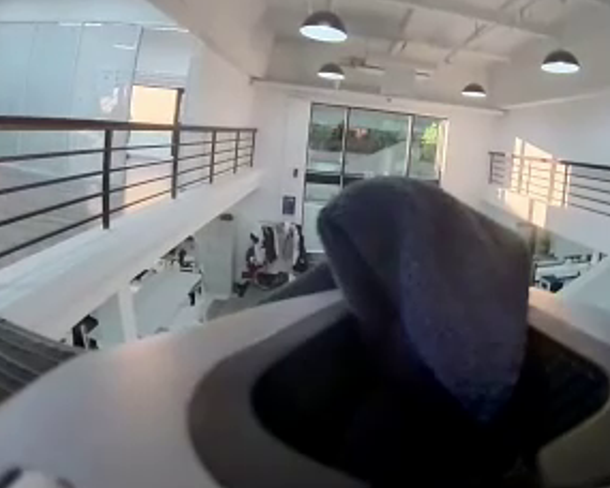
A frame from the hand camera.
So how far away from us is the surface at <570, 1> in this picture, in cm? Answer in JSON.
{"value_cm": 228.6}
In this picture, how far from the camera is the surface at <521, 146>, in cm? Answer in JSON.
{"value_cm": 500.0}
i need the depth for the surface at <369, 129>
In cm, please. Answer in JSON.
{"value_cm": 634.5}
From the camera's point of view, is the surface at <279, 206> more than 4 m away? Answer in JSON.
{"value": true}
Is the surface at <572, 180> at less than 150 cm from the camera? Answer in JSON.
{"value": false}
